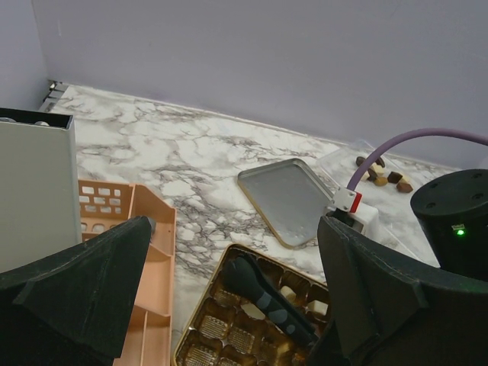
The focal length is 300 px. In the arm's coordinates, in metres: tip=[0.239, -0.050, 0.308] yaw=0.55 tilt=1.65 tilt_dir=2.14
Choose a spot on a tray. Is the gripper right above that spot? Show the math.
Tray: pixel (202, 328)
Going straight down, the gripper lands at: (176, 357)
Gap right in the picture ≈ 0.031 m
Gap up in the picture ≈ 0.049 m
Picture right, in the arm's axes = (cos(yaw), sin(yaw)) = (cos(0.55), sin(0.55)) = (0.853, 0.523)
Picture up, in the arm's axes = (-sin(yaw), cos(yaw)) = (-0.523, 0.853)
Move = gap right × picture right + gap up × picture up = 0.031 × (0.853, 0.523) + 0.049 × (-0.523, 0.853) = (0.001, 0.058) m
Target = tip + move = (0.239, -0.050) + (0.001, 0.058) = (0.240, 0.008) m
Length of the move = √(0.001² + 0.058²) = 0.058 m
Lined up (within 0.02 m)? 0.058 ≥ 0.02, so no
